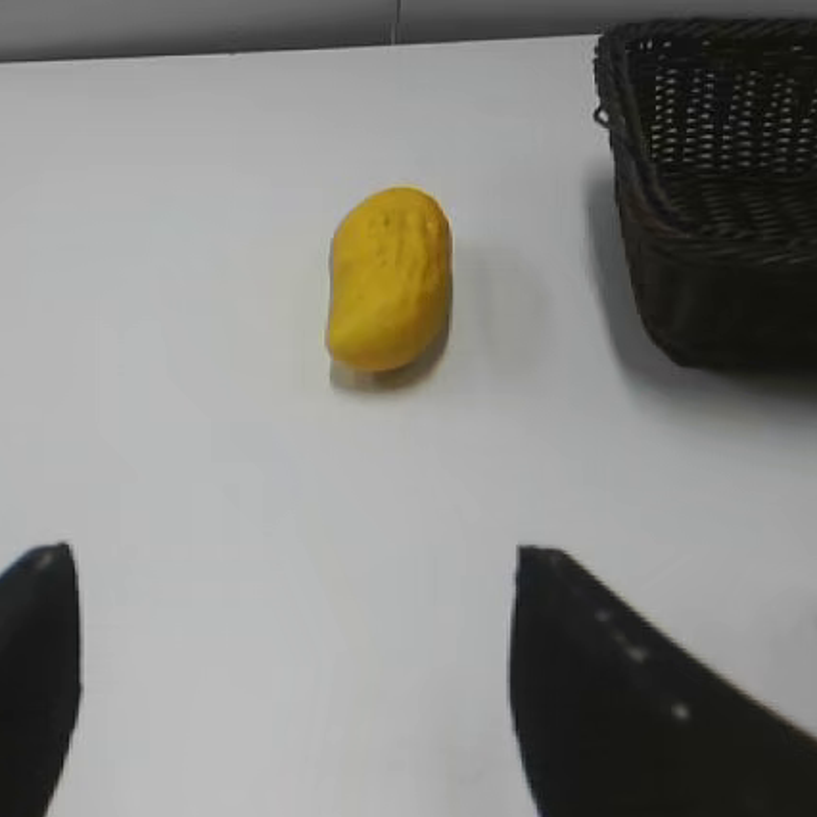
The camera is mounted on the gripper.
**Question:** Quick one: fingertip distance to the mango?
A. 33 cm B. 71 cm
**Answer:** A

